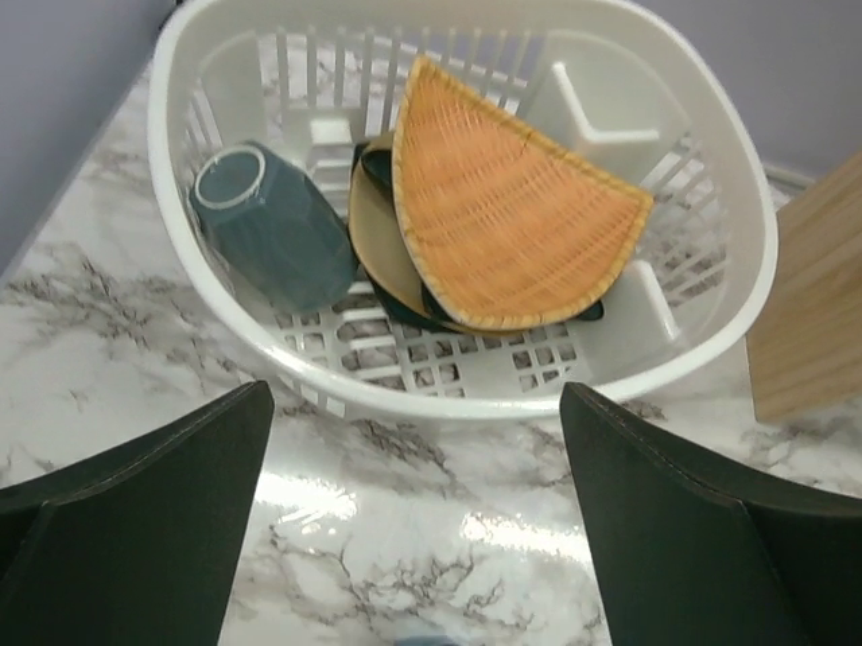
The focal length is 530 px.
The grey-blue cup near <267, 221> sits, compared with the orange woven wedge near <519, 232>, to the left in the photo.
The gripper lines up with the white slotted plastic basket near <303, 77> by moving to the left.
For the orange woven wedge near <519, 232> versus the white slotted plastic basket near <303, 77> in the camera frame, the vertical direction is down.
